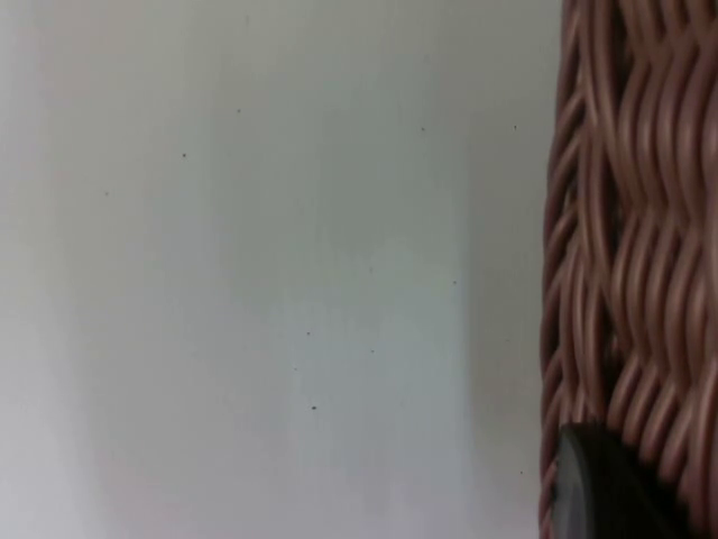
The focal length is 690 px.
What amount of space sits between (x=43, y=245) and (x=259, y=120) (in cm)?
7.2

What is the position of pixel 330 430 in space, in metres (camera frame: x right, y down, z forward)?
(-0.011, 0.051, 0.235)

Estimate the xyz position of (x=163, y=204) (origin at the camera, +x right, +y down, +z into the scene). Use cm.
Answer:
(-5.9, -2.3, 20.2)

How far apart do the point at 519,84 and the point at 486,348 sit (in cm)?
9.7

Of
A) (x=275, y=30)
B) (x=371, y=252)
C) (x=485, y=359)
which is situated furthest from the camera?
(x=485, y=359)

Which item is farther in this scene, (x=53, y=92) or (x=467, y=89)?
(x=467, y=89)

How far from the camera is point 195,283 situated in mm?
209

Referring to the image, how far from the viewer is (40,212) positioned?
18.9cm

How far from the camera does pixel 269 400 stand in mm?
225

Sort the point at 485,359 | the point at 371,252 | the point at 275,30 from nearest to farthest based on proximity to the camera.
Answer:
1. the point at 275,30
2. the point at 371,252
3. the point at 485,359

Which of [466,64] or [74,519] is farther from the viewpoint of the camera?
[466,64]

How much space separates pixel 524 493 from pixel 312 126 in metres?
0.17

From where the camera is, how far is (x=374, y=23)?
22.2cm

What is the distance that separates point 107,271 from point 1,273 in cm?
2.7

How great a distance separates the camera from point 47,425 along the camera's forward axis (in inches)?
7.76

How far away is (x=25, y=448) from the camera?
19.5 cm

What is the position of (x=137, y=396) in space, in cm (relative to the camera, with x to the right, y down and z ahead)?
(-6.7, 3.4, 20.7)

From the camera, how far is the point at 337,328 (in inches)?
9.11

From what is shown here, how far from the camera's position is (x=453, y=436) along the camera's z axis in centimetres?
25.8

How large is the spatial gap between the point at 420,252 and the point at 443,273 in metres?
0.01

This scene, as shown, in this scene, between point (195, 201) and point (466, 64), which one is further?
point (466, 64)

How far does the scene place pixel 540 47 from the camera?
250 millimetres
